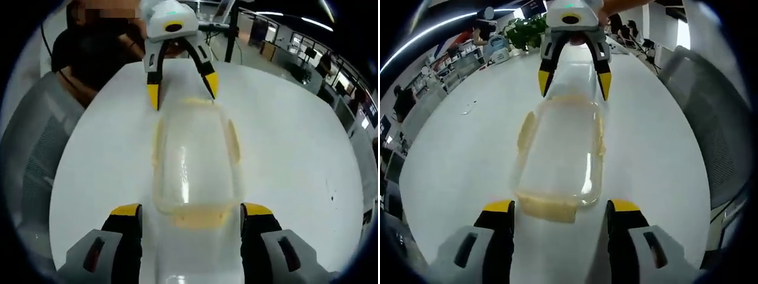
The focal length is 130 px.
> From the camera's point of view, is the spot at (496, 212) or the spot at (536, 125) farther away? Answer in JSON.
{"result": "spot at (536, 125)"}
> From the camera's point of view, is the spot at (472, 66) or the spot at (542, 141) farther away? Answer in JSON.
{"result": "spot at (472, 66)"}
> From the camera's point of view, is the spot at (657, 119) or the spot at (549, 242) farther away? Answer in JSON.
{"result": "spot at (657, 119)"}
> Tell me the distance between the camera and the spot at (508, 100). Report lengths in metres. Answer in JSON.
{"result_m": 0.266}
> What is the Euclidean distance between the spot at (508, 100) and the spot at (549, 242), in metres? Answer in JSON.
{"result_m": 0.289}
